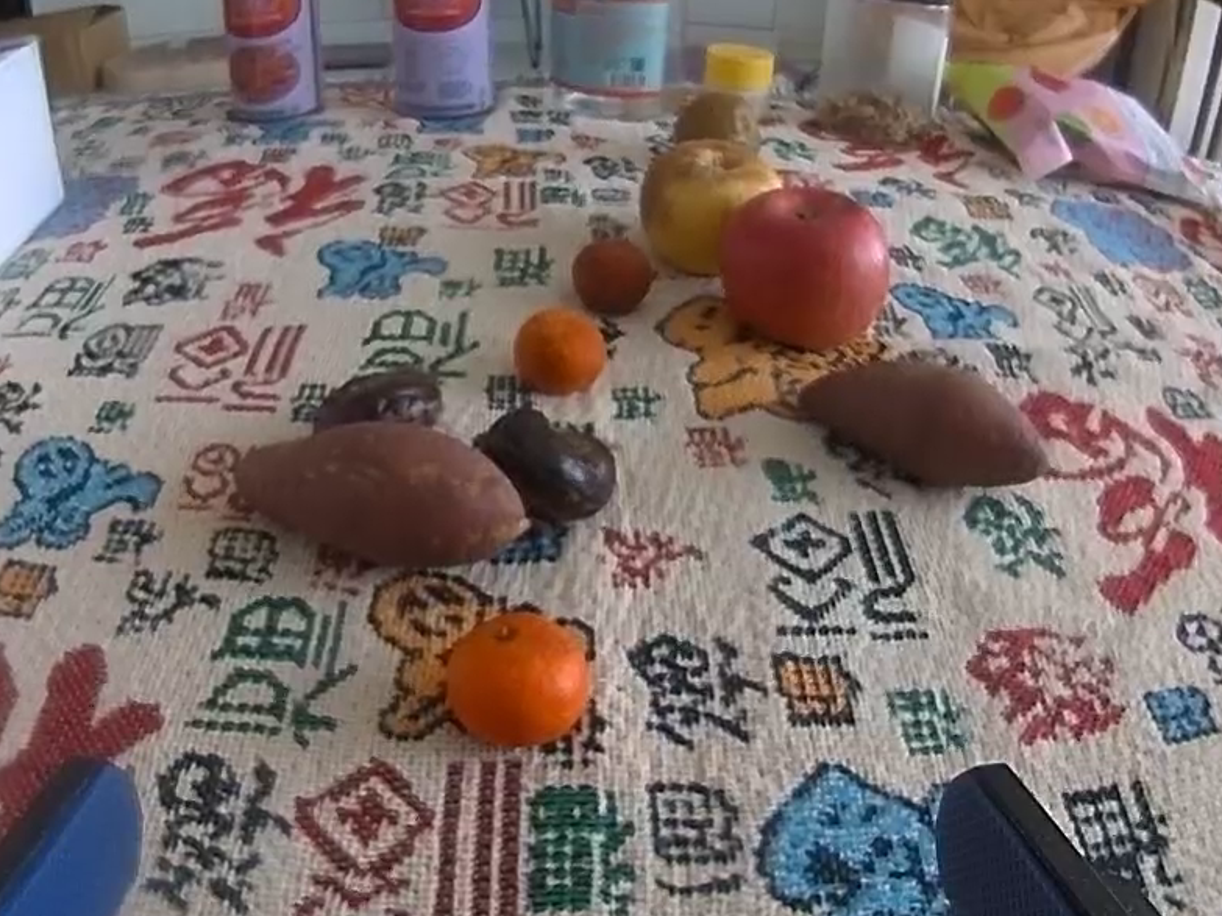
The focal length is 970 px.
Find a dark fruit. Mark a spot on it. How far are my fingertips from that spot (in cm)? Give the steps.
Where the fingertips would meet: pixel (529, 744), depth ≈ 13.1 cm
Dark fruit: pixel (557, 470), depth ≈ 27.1 cm
Forward = object depth - fingertip depth = 27.1 - 13.1 = 14.0 cm
Right of the fingertips ≈ 0.8 cm
Down from the fingertips ≈ -4.1 cm
Straight-line distance = √(forward² + right² + down²) = √(14.0² + 0.8² + (-4.1)²) = 14.6 cm
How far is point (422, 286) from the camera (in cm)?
40.8
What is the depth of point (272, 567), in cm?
27.4
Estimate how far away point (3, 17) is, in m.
2.65
